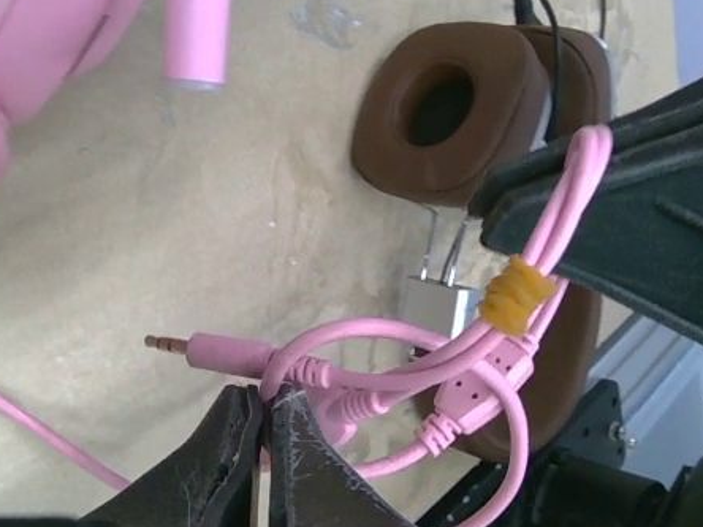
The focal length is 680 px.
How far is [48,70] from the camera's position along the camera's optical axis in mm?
126

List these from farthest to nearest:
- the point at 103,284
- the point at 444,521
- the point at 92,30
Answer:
the point at 444,521 > the point at 103,284 > the point at 92,30

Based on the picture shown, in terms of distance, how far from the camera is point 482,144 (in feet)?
0.83

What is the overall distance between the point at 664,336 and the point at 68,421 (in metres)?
0.48

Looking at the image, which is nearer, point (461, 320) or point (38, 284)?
point (38, 284)

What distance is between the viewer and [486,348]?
0.417ft

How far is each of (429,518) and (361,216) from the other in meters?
0.17

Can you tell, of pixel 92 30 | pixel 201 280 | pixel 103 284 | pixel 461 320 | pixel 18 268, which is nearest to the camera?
pixel 92 30

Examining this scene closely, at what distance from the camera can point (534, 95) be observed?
0.26 metres

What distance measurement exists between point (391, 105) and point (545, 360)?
0.623 ft

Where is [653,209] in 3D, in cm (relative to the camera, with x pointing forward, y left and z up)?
(15.1, -6.4, 1.1)

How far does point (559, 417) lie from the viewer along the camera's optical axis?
1.271 feet

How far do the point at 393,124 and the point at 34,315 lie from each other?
158mm

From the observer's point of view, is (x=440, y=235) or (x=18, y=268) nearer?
(x=18, y=268)

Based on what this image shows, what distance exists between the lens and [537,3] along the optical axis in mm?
388

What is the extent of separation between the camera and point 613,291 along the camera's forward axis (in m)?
0.16

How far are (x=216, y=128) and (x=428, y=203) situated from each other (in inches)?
3.46

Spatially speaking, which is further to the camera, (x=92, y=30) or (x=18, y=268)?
(x=18, y=268)

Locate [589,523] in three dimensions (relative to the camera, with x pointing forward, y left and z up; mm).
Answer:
(374, -129, -142)

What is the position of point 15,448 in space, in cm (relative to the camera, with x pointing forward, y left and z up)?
(20.2, 10.5, -5.7)

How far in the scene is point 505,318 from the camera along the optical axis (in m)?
0.12

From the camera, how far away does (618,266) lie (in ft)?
0.52

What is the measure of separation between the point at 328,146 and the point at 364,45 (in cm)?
4.9
